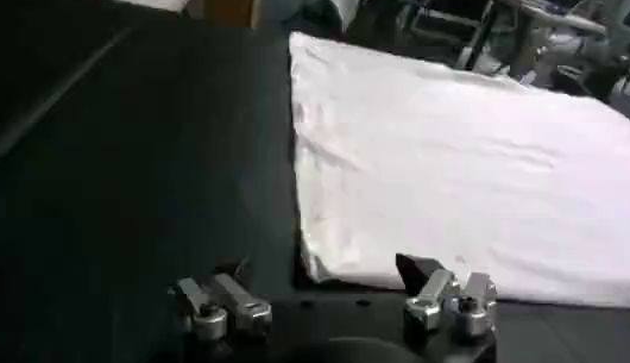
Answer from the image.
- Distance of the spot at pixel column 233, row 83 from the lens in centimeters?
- 43.5 cm or so.
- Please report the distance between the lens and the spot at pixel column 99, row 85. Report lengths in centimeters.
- Roughly 36.9 cm.
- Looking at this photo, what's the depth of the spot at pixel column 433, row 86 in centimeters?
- The camera is 55.9 cm from the spot at pixel column 433, row 86.
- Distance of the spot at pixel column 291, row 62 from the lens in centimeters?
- Roughly 51.5 cm.
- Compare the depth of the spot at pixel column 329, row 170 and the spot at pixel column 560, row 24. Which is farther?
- The spot at pixel column 560, row 24 is further away.
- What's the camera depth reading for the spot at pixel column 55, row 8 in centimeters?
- Its depth is about 46.9 cm.
